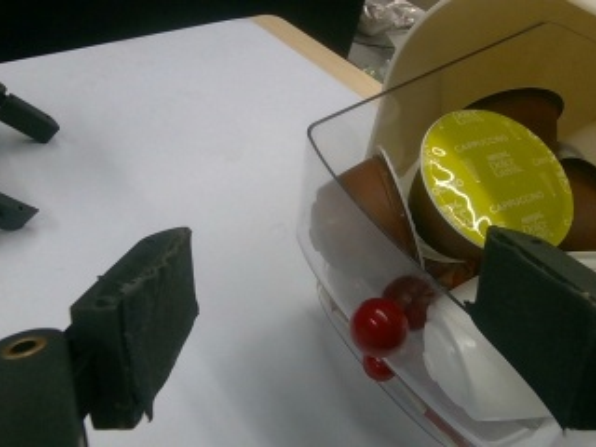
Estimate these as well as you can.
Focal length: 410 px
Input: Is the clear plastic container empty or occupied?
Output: Occupied
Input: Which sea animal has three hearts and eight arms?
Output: An octopus
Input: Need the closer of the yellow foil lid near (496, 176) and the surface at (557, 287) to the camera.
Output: the surface at (557, 287)
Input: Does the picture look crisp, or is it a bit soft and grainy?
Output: It looks a bit soft and grainy.
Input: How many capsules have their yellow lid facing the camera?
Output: Just one capsule shows a yellow lid.
